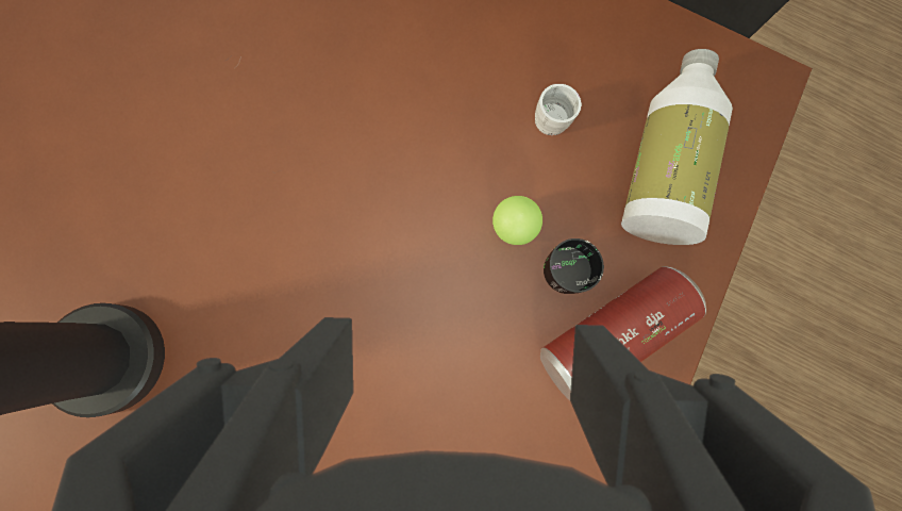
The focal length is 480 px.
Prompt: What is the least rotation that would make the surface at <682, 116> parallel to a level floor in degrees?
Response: 30

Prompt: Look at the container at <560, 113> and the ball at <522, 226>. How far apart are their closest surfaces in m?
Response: 0.073

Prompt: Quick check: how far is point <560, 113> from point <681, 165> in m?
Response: 0.125

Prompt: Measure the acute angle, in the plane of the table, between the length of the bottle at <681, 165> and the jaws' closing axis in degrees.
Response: 75

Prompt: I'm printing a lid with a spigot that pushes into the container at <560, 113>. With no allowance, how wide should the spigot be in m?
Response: 0.033

